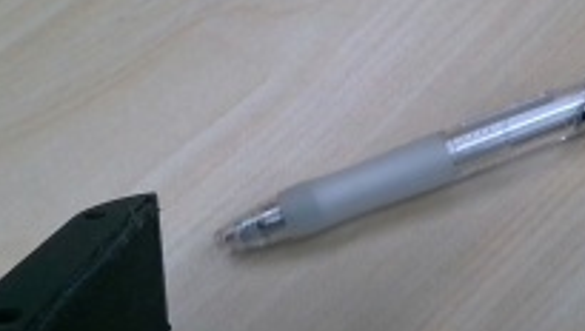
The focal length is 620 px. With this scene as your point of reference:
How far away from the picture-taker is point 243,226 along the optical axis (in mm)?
140

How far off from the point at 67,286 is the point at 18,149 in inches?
4.19

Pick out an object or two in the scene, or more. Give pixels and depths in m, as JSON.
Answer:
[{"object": "grey rubber grip", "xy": [372, 186], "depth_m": 0.137}]

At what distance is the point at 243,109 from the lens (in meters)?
0.162

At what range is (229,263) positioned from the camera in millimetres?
145

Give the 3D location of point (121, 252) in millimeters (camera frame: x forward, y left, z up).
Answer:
(85, 23, -12)

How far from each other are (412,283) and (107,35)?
0.358 ft

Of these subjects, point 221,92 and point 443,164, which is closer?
point 443,164

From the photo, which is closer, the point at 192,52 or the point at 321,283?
the point at 321,283

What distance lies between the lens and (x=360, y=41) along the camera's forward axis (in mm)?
164

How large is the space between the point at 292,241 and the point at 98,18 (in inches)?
3.50

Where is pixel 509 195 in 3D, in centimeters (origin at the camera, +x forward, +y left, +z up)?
(13.9, -5.0, -0.7)

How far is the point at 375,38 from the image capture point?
0.538 feet

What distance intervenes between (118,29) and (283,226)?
0.080m

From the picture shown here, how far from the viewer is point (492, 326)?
128 millimetres

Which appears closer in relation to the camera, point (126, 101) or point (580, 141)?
point (580, 141)

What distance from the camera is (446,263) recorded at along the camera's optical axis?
5.34 inches

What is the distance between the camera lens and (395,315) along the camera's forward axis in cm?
13.3
